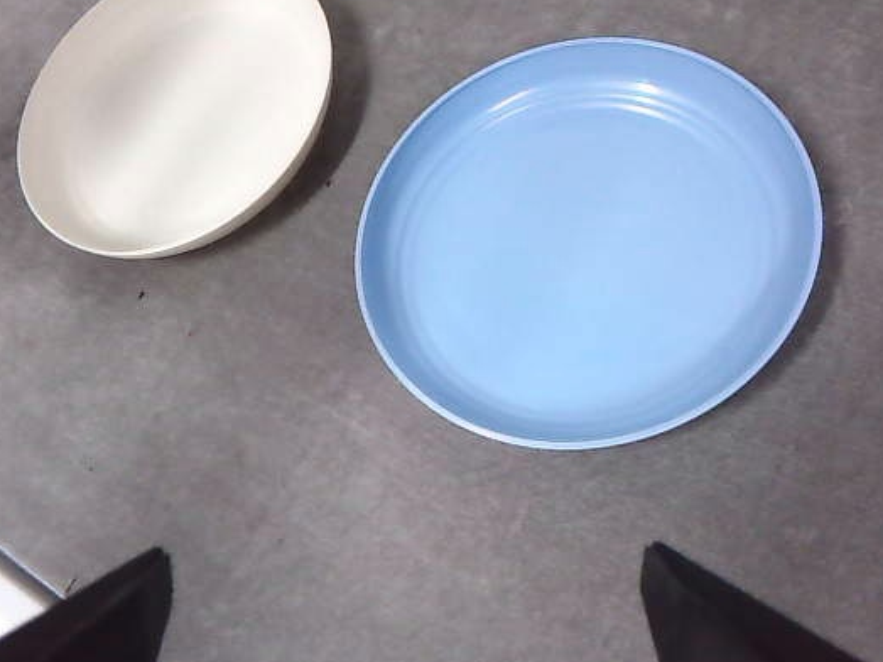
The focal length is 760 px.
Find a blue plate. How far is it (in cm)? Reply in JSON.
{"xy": [590, 242], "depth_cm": 35.4}
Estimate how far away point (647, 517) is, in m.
0.315
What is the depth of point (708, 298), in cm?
32.9
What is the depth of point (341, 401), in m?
0.372
